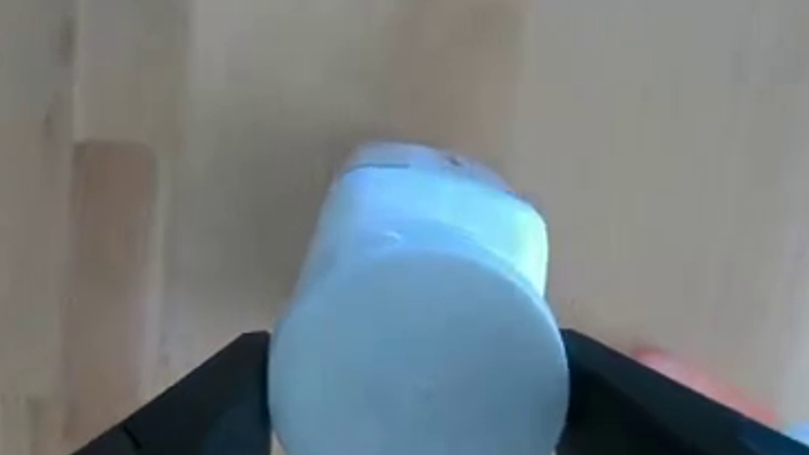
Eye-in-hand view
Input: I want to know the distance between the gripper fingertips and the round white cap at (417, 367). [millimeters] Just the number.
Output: 20
